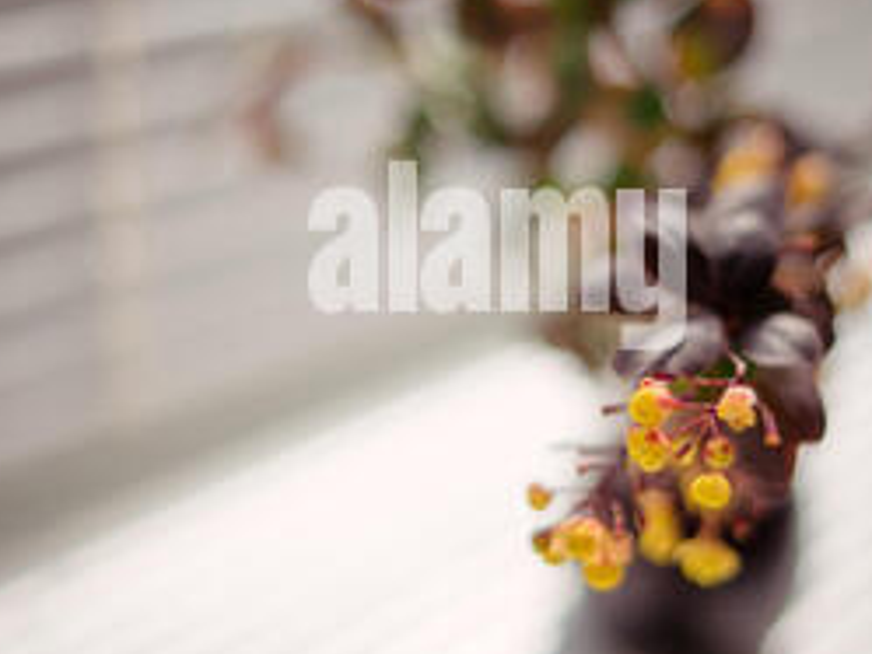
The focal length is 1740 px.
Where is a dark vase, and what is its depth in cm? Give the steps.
Position in the image: (705, 610)
Endpoints: (614, 634), (793, 568)
Size in the image = sqrt((793 - 614)^2 + (634 - 568)^2) = 191 px
True size ≈ 4.8 cm
Distance from the camera = focal length * true size / size in the image = 1740 * 4.8 / 191 = 43.7 cm
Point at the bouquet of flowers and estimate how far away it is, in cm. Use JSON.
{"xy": [576, 92], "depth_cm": 37.7}
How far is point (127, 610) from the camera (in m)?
0.465
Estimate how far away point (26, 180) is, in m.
0.462
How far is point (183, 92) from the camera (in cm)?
47.8
